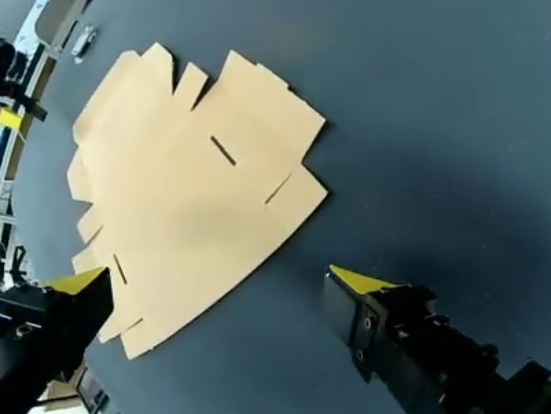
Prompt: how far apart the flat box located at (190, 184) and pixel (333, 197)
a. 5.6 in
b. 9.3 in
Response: a. 5.6 in

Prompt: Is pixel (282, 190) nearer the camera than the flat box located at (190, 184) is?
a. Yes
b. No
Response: a. Yes

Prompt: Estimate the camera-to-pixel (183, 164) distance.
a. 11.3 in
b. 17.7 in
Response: a. 11.3 in

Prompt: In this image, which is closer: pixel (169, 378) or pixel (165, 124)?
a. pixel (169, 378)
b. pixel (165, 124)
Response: a. pixel (169, 378)

